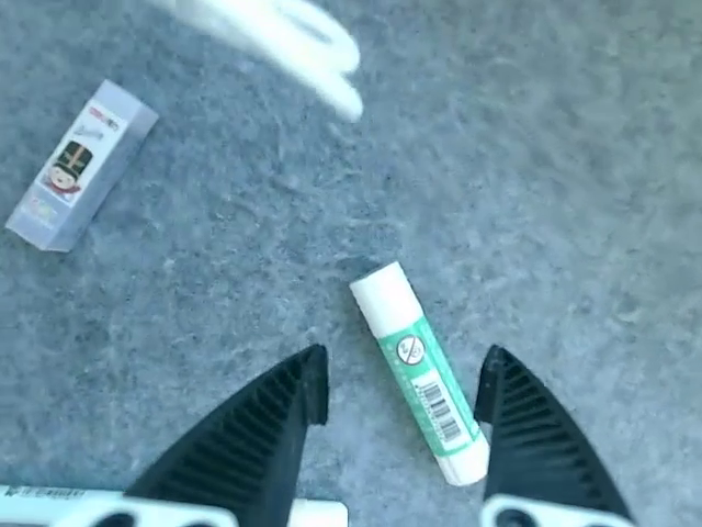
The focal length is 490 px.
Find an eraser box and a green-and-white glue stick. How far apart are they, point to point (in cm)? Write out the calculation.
Eraser box: pixel (82, 166), depth: about 16.8 cm
Green-and-white glue stick: pixel (418, 372), depth: about 17.2 cm
Difference across the image: about 13.4 cm
Depth difference = 17.2 - 16.8 = 0.4 cm
Distance = sqrt(difference across the image^2 + depth difference^2) = sqrt(13.4^2 + 0.4^2) = 13.4 cm
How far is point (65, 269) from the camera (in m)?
0.183
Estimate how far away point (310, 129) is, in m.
0.187
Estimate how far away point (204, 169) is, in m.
0.185
